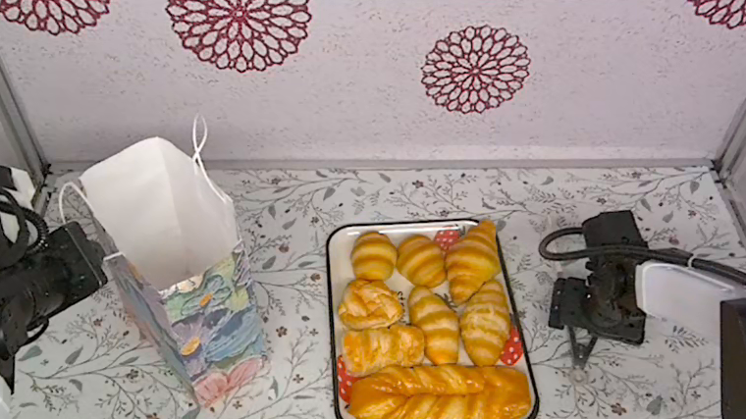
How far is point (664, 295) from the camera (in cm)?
71.9
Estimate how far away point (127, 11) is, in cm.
105.6
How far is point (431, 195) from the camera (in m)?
1.20
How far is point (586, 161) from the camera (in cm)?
127.0
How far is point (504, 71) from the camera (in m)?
1.16
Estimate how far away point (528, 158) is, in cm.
128.4
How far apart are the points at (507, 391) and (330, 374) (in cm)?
23.5
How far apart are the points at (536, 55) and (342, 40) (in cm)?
30.3
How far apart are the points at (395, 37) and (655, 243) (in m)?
0.52
